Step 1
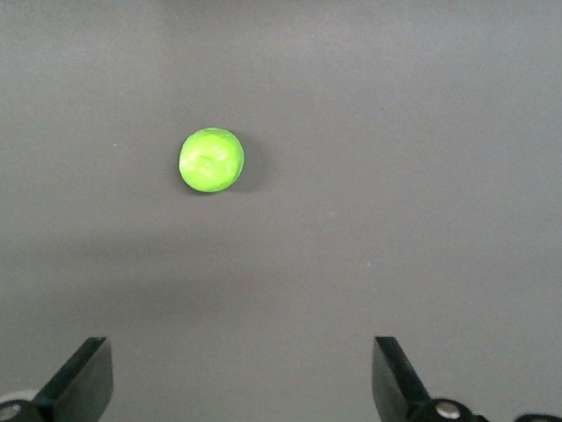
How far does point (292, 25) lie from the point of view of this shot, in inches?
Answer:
roughly 20.7 in
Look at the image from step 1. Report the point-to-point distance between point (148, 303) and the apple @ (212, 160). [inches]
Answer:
roughly 9.3 in
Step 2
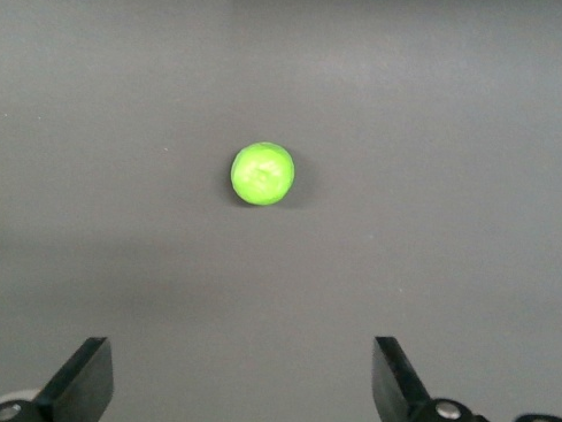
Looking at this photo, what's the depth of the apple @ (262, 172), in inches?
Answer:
roughly 19.8 in
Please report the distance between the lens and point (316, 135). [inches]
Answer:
roughly 22.3 in
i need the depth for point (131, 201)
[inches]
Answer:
roughly 22.6 in
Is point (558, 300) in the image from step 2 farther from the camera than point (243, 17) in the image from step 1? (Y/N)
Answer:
Y
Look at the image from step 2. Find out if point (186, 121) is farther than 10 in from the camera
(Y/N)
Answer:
Y
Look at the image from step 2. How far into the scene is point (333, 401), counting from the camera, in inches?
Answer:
roughly 25.4 in
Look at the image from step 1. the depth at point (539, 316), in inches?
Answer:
roughly 24.9 in
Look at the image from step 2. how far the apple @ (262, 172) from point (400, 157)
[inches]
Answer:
roughly 7.5 in
